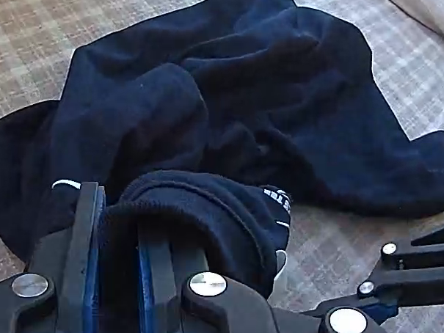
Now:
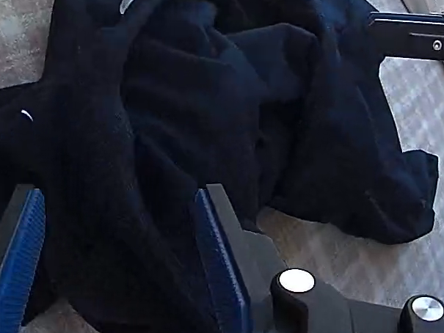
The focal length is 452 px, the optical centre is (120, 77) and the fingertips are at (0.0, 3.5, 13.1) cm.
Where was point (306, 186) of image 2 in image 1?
[316, 184]
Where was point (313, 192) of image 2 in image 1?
[323, 188]
